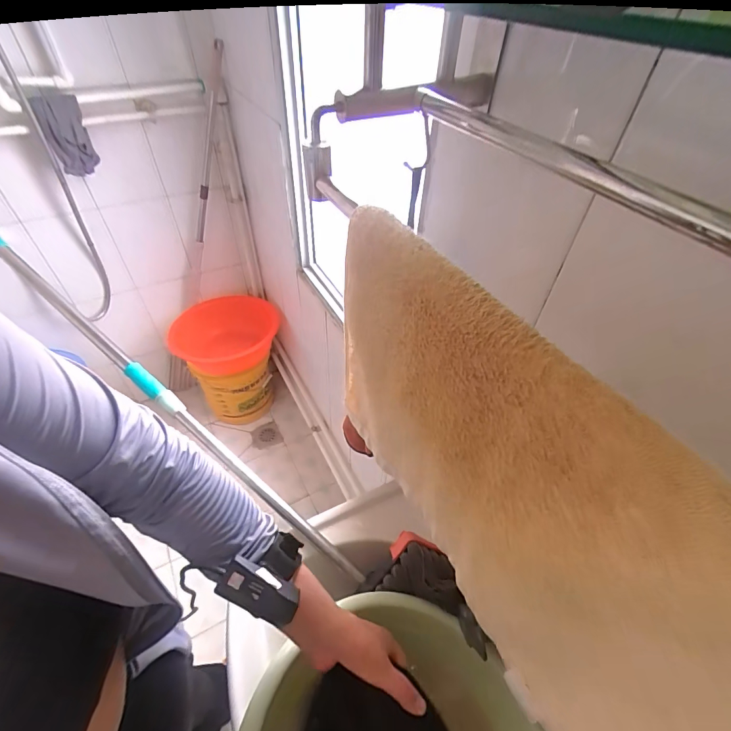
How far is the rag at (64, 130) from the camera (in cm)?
92.3
